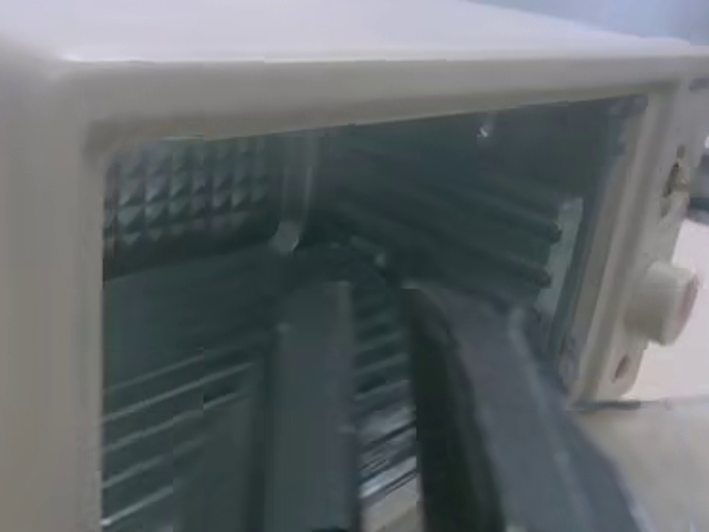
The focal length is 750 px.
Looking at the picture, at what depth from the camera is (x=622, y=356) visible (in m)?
0.346

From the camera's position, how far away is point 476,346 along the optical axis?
2.98 inches

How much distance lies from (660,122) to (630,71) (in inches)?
2.10

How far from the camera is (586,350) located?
31.8cm

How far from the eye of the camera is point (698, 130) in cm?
30.6

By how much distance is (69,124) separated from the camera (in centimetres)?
10.8

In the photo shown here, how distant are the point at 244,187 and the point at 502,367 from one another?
1.106 ft

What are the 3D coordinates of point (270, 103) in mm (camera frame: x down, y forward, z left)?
(-29, 134, 15)

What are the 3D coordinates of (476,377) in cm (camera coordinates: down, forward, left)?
(1.0, 7.1, -1.1)

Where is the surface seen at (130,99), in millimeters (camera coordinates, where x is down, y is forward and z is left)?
(-25, 112, 34)

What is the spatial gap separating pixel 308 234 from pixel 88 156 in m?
0.317

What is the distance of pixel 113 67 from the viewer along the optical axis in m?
0.110

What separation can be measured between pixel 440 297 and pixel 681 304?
0.854 feet

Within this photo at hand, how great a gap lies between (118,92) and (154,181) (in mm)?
258

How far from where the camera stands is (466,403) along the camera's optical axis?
69 millimetres

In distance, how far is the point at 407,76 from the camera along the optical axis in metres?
0.160

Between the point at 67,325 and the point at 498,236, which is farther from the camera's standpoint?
the point at 498,236

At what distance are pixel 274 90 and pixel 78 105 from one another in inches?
1.45

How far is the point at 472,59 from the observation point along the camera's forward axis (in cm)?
17.4
